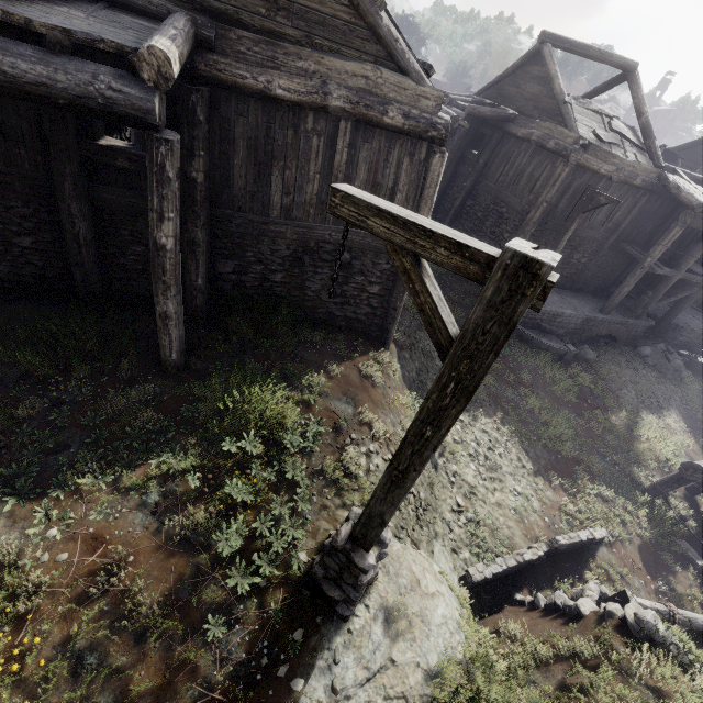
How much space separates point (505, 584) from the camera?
7.89 m

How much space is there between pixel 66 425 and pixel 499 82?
22101 millimetres

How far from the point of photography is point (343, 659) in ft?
13.9

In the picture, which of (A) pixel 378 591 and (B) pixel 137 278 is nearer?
(A) pixel 378 591

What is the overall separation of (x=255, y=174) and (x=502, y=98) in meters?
16.4

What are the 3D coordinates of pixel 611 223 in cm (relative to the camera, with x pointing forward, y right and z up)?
(1617, 1195, 589)

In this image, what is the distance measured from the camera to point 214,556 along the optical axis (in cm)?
459

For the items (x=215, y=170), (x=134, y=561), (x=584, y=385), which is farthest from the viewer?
(x=584, y=385)

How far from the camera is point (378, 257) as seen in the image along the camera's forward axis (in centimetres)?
855

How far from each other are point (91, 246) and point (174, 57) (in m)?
4.35

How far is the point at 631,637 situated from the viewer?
5242mm

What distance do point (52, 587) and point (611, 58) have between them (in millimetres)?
24236

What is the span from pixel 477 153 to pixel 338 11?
1487 centimetres

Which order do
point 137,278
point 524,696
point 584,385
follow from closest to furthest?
point 524,696 → point 137,278 → point 584,385

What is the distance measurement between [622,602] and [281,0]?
12067 mm

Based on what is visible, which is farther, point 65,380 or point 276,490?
point 65,380

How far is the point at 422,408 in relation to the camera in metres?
2.71

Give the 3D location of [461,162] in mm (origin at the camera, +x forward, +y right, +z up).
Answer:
(19266, 6051, 10385)

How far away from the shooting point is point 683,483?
1079 centimetres

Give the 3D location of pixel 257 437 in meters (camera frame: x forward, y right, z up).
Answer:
(6.05, -1.62, -1.48)

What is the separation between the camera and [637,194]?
15.4 meters

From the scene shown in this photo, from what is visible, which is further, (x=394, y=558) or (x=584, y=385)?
(x=584, y=385)

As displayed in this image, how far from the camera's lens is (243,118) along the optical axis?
21.0 ft
